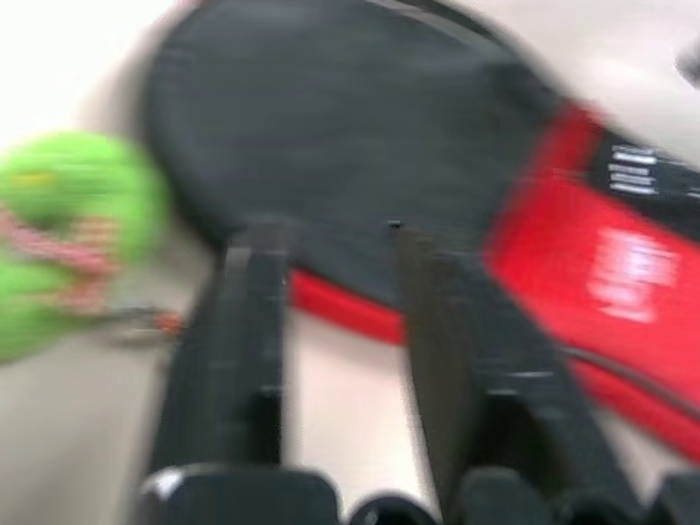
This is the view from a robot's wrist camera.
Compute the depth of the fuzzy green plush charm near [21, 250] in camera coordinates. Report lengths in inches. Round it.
~6in.

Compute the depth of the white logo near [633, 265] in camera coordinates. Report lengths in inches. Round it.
~7in.

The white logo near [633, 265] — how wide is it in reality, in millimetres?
~24mm.

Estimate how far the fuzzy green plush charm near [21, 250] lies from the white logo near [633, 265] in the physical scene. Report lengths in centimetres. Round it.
~19cm.

